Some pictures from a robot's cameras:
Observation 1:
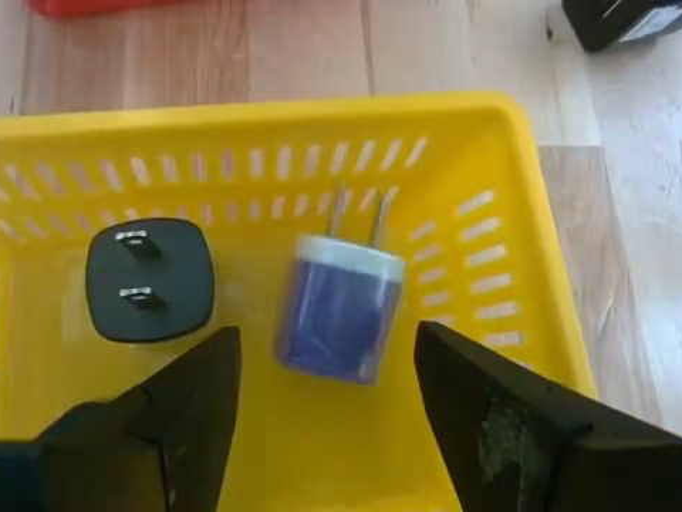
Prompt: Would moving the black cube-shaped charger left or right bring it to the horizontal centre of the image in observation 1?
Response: right

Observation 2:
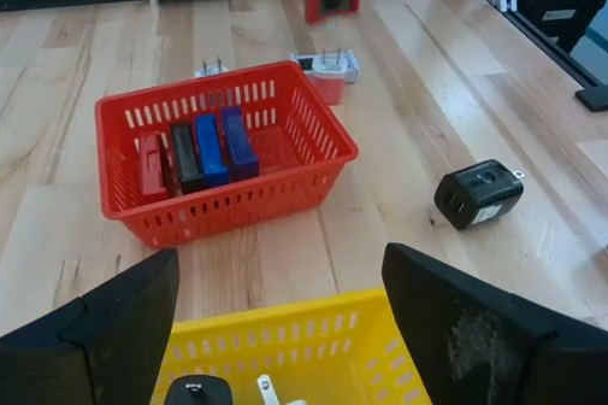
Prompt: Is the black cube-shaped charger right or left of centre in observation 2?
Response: right

